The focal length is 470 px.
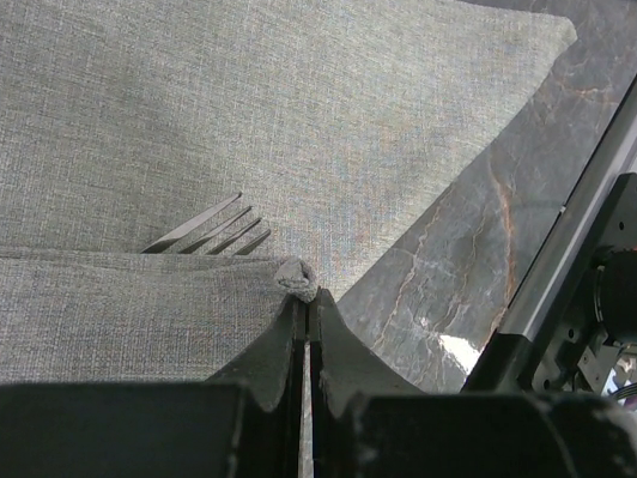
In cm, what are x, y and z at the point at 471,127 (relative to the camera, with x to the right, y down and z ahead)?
(8.9, -6.5, 27.4)

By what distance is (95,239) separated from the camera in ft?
0.547

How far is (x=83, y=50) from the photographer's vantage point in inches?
6.61

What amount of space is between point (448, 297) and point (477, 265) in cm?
3.0

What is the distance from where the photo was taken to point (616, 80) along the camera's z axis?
37.1 centimetres

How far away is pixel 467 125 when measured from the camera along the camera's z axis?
0.273 meters

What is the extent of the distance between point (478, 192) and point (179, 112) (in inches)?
6.95

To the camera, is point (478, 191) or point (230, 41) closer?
point (230, 41)

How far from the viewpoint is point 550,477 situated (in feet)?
0.099

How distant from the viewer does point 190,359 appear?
0.159m

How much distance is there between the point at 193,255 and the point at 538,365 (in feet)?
0.718

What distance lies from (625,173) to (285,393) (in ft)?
1.262

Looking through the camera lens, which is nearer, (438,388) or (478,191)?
(438,388)

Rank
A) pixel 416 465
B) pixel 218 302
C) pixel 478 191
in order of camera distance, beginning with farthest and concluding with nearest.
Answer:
pixel 478 191 > pixel 218 302 > pixel 416 465

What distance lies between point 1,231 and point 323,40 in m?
0.158

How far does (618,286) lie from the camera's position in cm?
29.7

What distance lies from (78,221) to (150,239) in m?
0.025

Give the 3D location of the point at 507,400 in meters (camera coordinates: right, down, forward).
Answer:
(0.013, 0.012, 0.033)

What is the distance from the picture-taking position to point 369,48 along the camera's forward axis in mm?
238

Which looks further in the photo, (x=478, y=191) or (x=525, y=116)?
(x=525, y=116)

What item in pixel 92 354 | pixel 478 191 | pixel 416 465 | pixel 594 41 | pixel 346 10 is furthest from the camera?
pixel 594 41

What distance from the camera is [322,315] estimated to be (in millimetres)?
117

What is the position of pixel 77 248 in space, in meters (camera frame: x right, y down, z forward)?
(-0.085, 0.003, 0.163)
